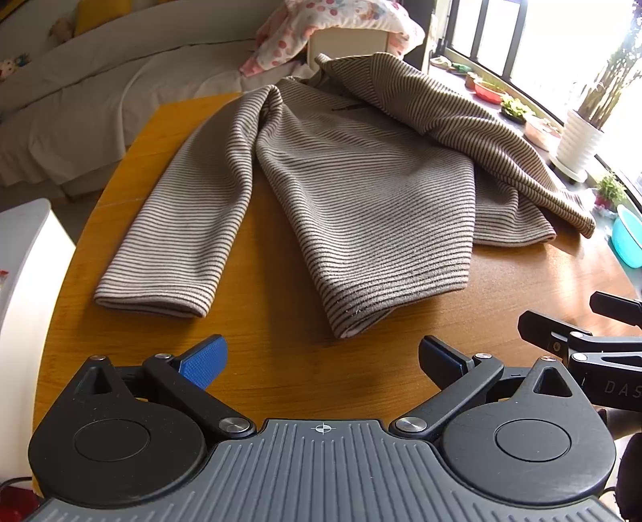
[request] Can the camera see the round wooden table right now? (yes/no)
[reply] Yes.
